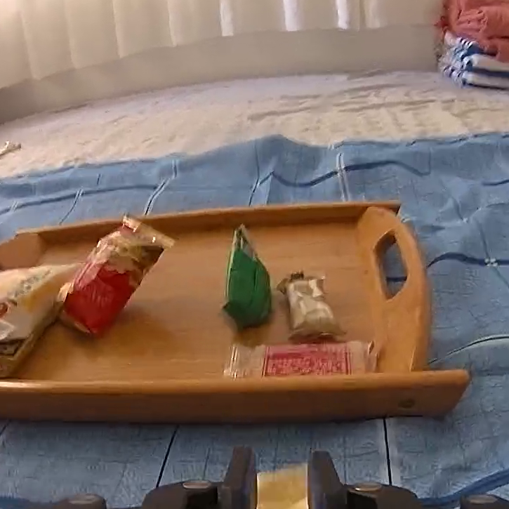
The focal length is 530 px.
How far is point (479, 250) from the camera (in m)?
0.390
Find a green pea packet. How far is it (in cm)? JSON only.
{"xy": [246, 277], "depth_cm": 32.7}
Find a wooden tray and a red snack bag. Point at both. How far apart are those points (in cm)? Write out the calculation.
Wooden tray: at (156, 366), depth ≈ 31.2 cm
Red snack bag: at (121, 258), depth ≈ 34.0 cm
Gap in the image plane ≈ 7.7 cm
Depth gap = 34.0 - 31.2 = 2.8 cm
Total distance = √(gap in the image plane² + depth gap²) = √(7.7² + 2.8²) = 8.2 cm
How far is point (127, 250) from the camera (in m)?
0.342
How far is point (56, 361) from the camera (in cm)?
32.4
